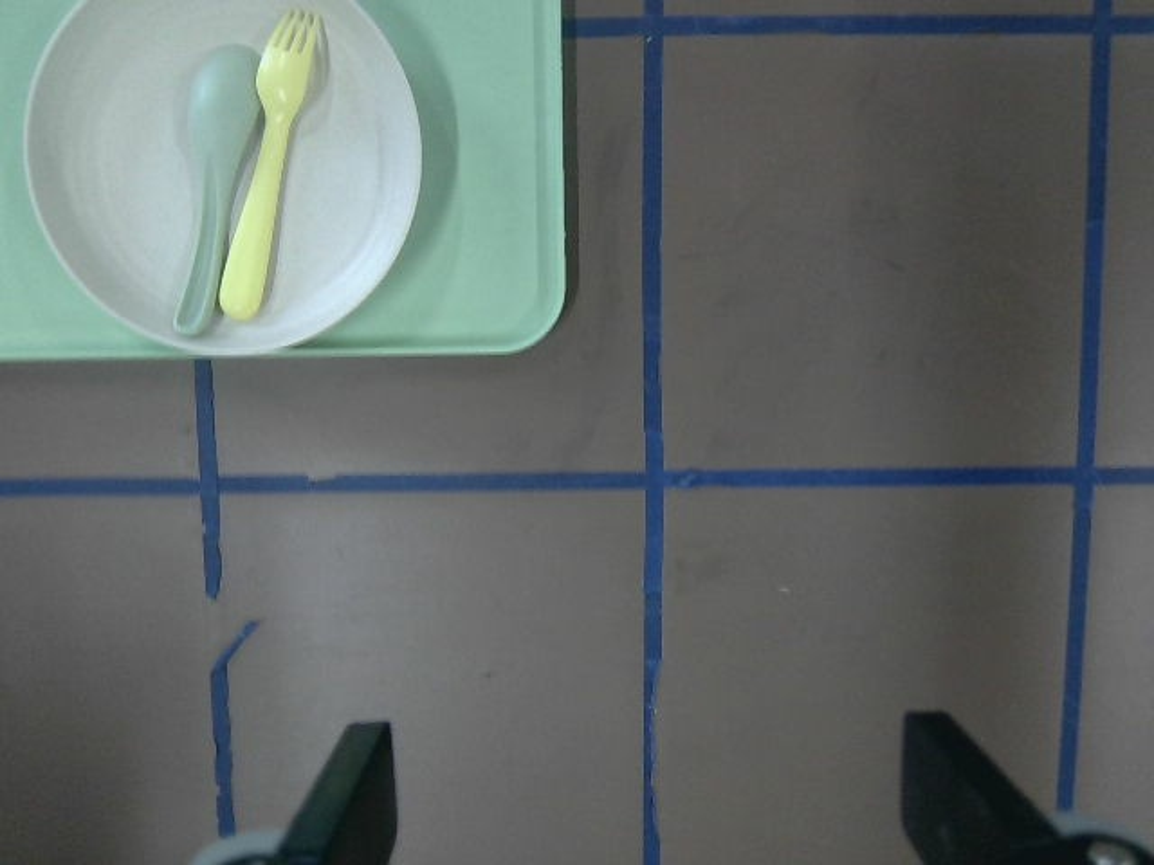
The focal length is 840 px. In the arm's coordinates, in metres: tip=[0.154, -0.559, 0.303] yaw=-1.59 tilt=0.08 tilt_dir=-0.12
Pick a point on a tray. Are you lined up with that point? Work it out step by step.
Tray: at (475, 287)
Going straight down, the gripper lands at: (603, 524)
Error right in the image ≈ -0.068 m
Error up in the image ≈ 0.131 m
Image right, in the arm's axes = (cos(yaw), sin(yaw)) = (cos(-1.59), sin(-1.59)) = (-0.019, -1.000)
Image up, in the arm's axes = (-sin(yaw), cos(yaw)) = (1.000, -0.019)
Move = error right * image right + error up * image up = -0.068 * (-0.019, -1.000) + 0.131 * (1.000, -0.019) = (0.132, 0.066) m
Target = tip + move = (0.154, -0.559) + (0.132, 0.066) = (0.286, -0.493) m
Length of the move = sqrt(0.132^2 + 0.066^2) = 0.148 m
Lined up (within 0.02 m)? 0.148 >= 0.02, so no
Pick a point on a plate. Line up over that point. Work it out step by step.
Plate: at (105, 143)
Going straight down, the gripper lands at: (603, 524)
Error right in the image ≈ -0.260 m
Error up in the image ≈ 0.209 m
Image right, in the arm's axes = (cos(yaw), sin(yaw)) = (cos(-1.59), sin(-1.59)) = (-0.019, -1.000)
Image up, in the arm's axes = (-sin(yaw), cos(yaw)) = (1.000, -0.019)
Move = error right * image right + error up * image up = -0.260 * (-0.019, -1.000) + 0.209 * (1.000, -0.019) = (0.214, 0.256) m
Target = tip + move = (0.154, -0.559) + (0.214, 0.256) = (0.368, -0.303) m
Length of the move = sqrt(0.214^2 + 0.256^2) = 0.334 m
Already lined up (within 0.02 m)? 0.334 >= 0.02, so no
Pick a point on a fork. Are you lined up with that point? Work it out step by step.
Fork: at (285, 62)
Going straight down, the gripper lands at: (603, 524)
Error right in the image ≈ -0.158 m
Error up in the image ≈ 0.242 m
Image right, in the arm's axes = (cos(yaw), sin(yaw)) = (cos(-1.59), sin(-1.59)) = (-0.019, -1.000)
Image up, in the arm's axes = (-sin(yaw), cos(yaw)) = (1.000, -0.019)
Move = error right * image right + error up * image up = -0.158 * (-0.019, -1.000) + 0.242 * (1.000, -0.019) = (0.245, 0.153) m
Target = tip + move = (0.154, -0.559) + (0.245, 0.153) = (0.399, -0.406) m
Length of the move = sqrt(0.245^2 + 0.153^2) = 0.289 m
Lined up (within 0.02 m)? 0.289 >= 0.02, so no
